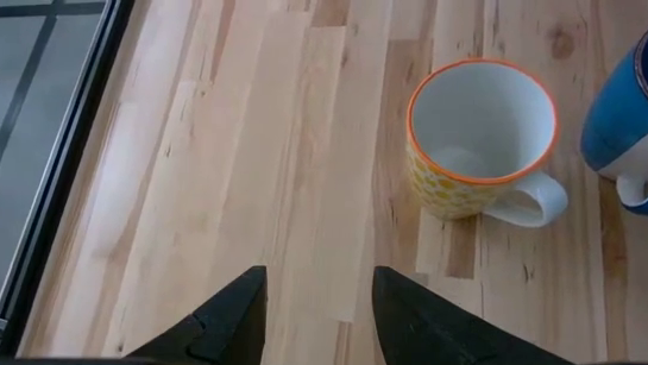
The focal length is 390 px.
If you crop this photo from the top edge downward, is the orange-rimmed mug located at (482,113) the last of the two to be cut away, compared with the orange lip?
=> no
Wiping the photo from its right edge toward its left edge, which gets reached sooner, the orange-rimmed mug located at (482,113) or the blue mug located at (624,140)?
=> the blue mug
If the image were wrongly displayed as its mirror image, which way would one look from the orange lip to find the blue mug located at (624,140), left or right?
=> left
